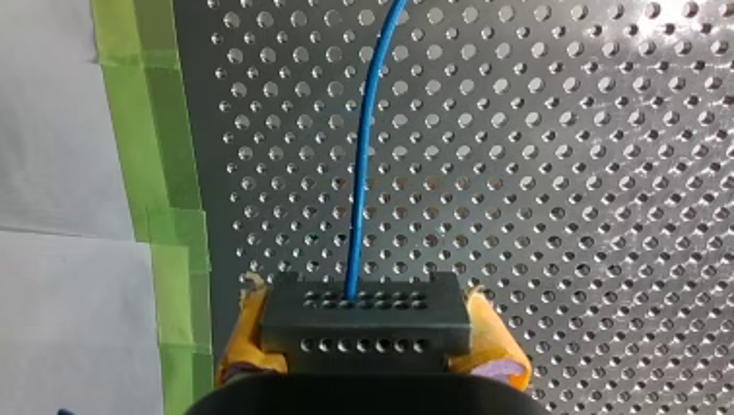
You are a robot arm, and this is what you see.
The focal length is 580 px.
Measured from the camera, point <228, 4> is 349 millimeters away.
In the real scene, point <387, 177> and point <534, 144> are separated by 93 millimeters, point to point.
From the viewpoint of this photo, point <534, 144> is 365 millimeters away.
